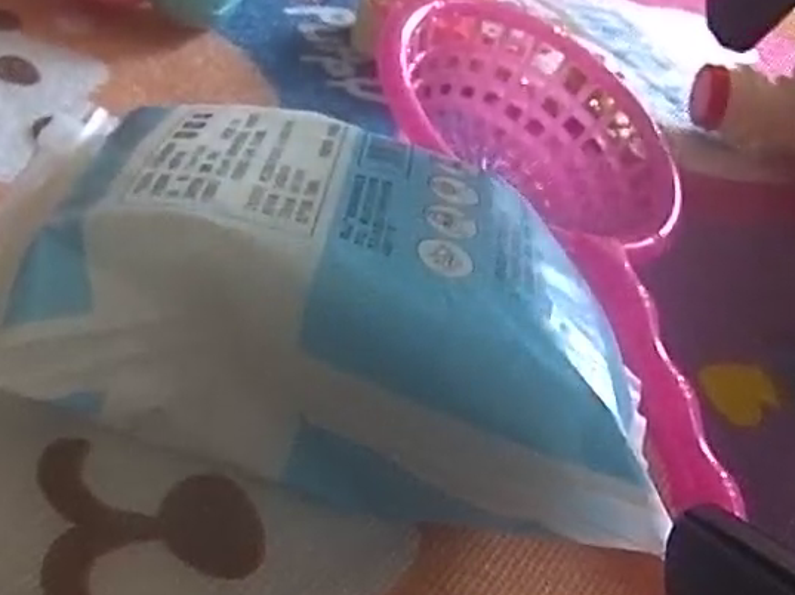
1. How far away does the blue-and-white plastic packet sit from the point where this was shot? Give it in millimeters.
Close to 162 millimeters.
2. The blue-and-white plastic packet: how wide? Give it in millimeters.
Somewhere near 63 millimeters.
